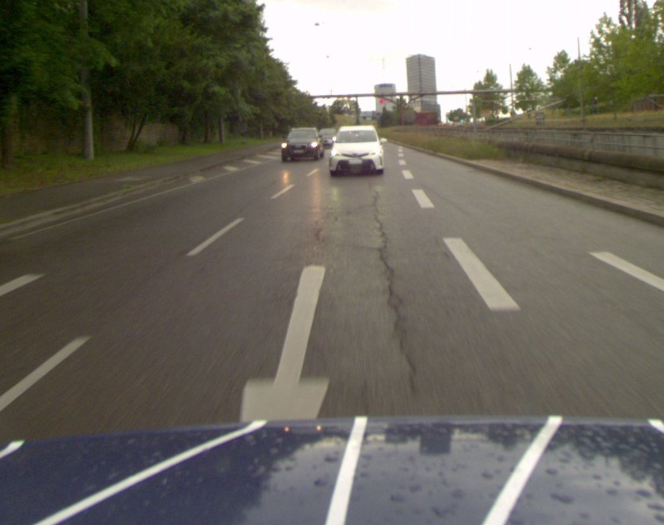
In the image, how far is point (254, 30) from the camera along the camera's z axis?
40.1m

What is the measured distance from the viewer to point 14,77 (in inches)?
573

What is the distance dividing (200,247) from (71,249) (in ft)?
6.67

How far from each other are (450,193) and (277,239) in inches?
213

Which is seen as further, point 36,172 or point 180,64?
point 180,64

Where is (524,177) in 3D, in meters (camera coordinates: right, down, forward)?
(4.84, -2.10, 14.05)

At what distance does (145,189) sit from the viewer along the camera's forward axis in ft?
51.3

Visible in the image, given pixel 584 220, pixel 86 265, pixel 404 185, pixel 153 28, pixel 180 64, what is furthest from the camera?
pixel 180 64

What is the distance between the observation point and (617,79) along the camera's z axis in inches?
2536

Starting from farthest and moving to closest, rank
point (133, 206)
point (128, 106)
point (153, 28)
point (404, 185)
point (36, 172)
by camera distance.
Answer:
point (128, 106)
point (153, 28)
point (36, 172)
point (404, 185)
point (133, 206)

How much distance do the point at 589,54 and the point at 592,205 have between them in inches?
2762

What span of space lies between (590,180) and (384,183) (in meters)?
5.28

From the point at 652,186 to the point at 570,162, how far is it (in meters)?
4.44

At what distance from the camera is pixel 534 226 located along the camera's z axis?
8.65 meters

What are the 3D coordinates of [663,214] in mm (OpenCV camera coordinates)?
(4998, -709, 8446)

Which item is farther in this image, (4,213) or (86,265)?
(4,213)

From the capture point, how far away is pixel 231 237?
30.3 ft

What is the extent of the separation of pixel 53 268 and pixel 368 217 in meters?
4.93

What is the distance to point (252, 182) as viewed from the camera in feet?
59.0

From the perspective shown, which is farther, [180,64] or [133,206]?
[180,64]

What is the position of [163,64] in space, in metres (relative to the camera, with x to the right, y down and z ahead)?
(-8.10, -9.44, 26.68)

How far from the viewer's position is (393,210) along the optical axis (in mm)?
11021

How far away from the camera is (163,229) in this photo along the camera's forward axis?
10.3 meters
